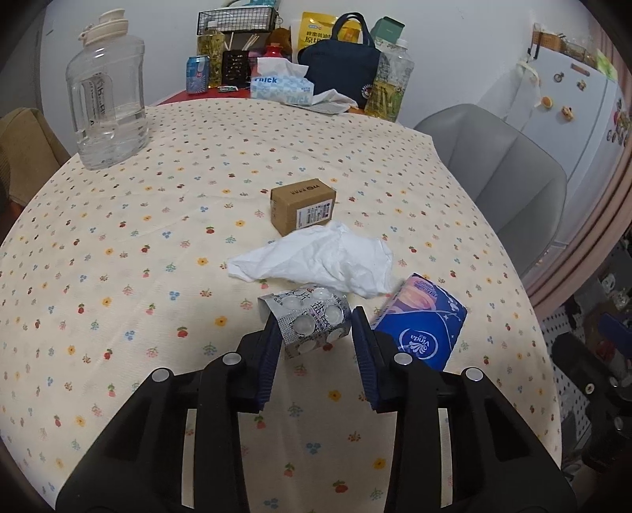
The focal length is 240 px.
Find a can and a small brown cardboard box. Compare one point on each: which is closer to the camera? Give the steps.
Can: at (198, 64), depth ≈ 42.9 cm
Small brown cardboard box: at (303, 203), depth ≈ 17.6 cm
Compare the depths: 17.6 < 42.9
Closer to the camera: small brown cardboard box
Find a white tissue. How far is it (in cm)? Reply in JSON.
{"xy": [328, 255], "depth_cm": 16.3}
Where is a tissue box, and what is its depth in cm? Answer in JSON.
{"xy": [424, 319], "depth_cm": 13.7}
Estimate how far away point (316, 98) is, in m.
0.508
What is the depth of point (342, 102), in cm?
54.5
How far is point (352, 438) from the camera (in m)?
0.101
